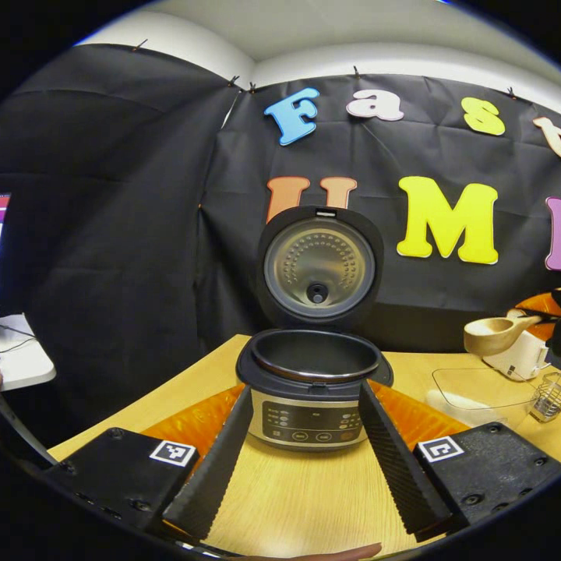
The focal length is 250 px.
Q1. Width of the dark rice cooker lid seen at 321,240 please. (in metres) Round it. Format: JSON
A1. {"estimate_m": 0.21}

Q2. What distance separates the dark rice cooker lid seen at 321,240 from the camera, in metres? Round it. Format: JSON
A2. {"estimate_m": 0.41}

